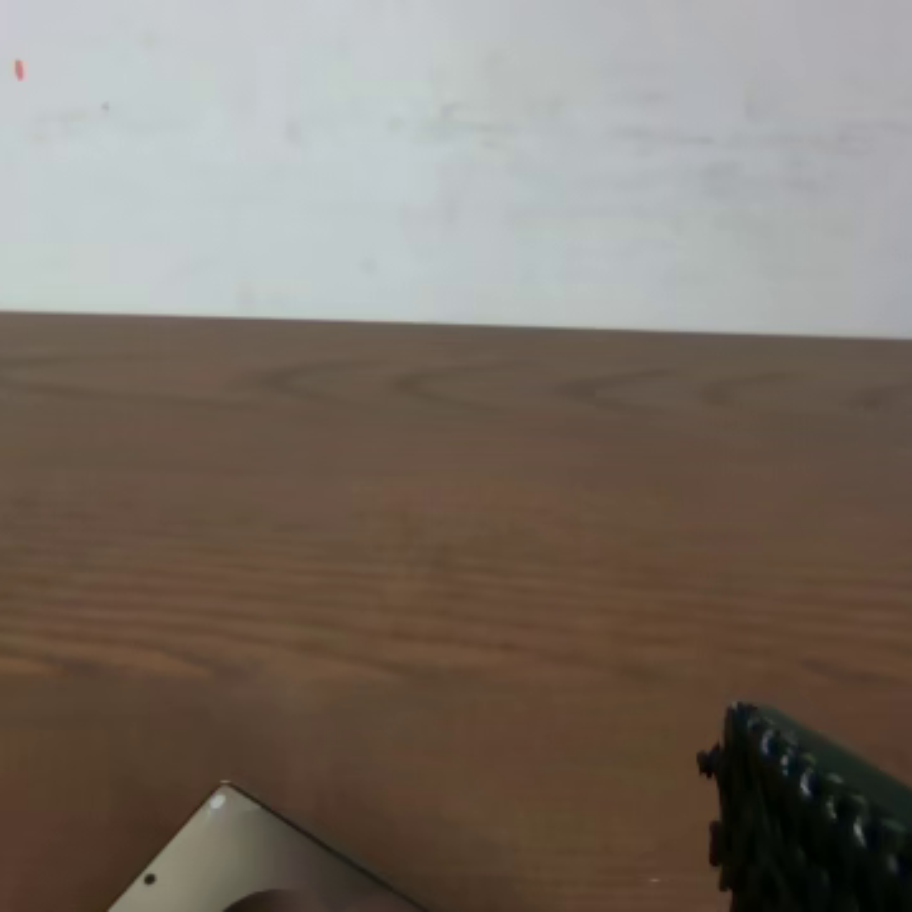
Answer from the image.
The gripper tips — how far from the phone seen at (241, 862)? Reply in plain English.
17.8 cm away.
